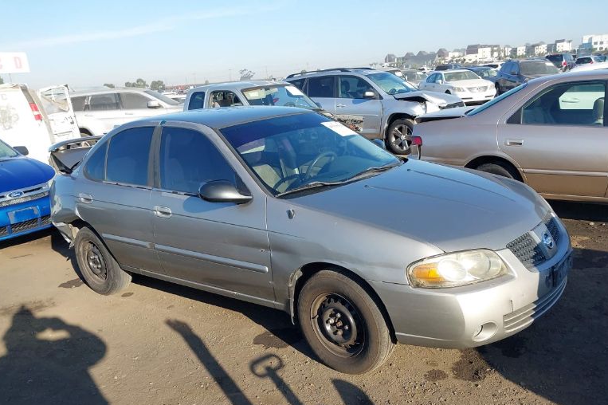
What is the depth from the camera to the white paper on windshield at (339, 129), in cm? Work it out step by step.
Edges: (321, 123), (357, 133)
Real size parallel to the image plane ~ 32.5 cm
Size in pixels = sqrt((357 - 321)**2 + (133 - 123)**2) = 37 px
Focal length ~ 530 px
Distance = focal length * real size / size in pixels = 530 * 32.5 / 37 = 465.5 cm
